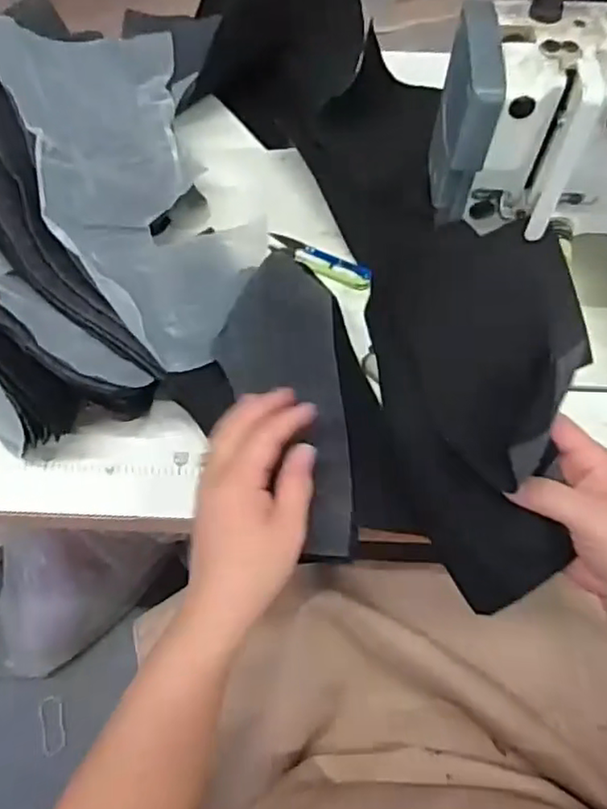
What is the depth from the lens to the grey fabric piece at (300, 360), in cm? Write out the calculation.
Opposite edges: (270, 252), (306, 555)
Physical size parallel to the image plane ≈ 20.9 cm
Apparent size = √((306 - 270)² + (555 - 252)²) = 305 px
Focal length ≈ 640 px
Distance = focal length × physical size / apparent size = 640 × 20.9 / 305 = 43.9 cm
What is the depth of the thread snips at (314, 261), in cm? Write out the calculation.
Opposite edges: (269, 241), (371, 282)
Physical size parallel to the image plane ≈ 9.8 cm
Apparent size = √((371 - 269)² + (282 - 241)²) = 110 px
Distance = focal length × physical size / apparent size = 640 × 9.8 / 110 = 57.0 cm
